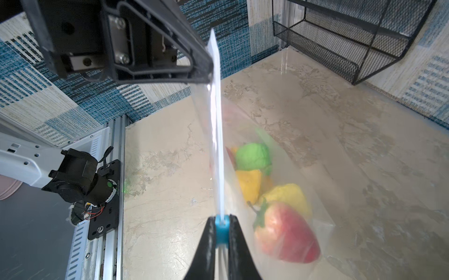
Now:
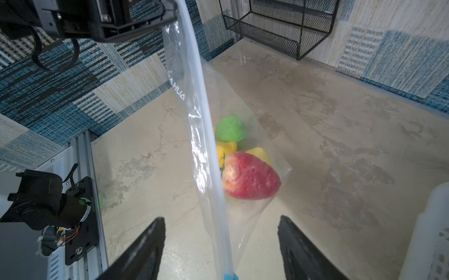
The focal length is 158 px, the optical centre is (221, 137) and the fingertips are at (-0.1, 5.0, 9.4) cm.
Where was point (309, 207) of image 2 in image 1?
[339, 259]
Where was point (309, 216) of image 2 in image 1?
[336, 269]
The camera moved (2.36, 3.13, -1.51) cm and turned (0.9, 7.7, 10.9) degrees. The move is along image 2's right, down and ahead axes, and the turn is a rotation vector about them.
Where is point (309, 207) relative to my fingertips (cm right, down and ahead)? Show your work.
In image 1: (339, 259)
Lens distortion: small, but non-square pixels can throw off triangulation
Depth ≈ 29.0 cm
Right of the camera ≈ 16.2 cm
Down from the camera ≈ 12.0 cm
From the fingertips = (right, down, depth) - fingertips = (16.2, 12.0, 29.0) - (-0.1, 5.0, 9.4) = (16.3, 7.0, 19.6) cm
Is that point where the fingertips would close? no
